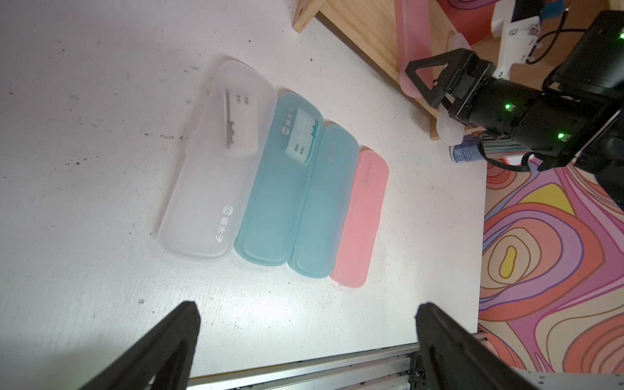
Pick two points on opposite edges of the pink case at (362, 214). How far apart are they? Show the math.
Real size ~ 21.9 cm
Edges: (346, 286), (377, 154)
Apparent size = sqrt((377 - 346)**2 + (286 - 154)**2) = 136 px
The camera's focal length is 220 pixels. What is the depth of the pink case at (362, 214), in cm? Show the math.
Depth = focal length * real size / apparent size = 220 * 21.9 / 136 = 35.4 cm
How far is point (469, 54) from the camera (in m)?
0.27
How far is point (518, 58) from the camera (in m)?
0.28
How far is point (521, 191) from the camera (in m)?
0.68
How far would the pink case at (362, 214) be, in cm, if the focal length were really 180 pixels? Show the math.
Depth = focal length * real size / apparent size = 180 * 21.9 / 136 = 29.0 cm
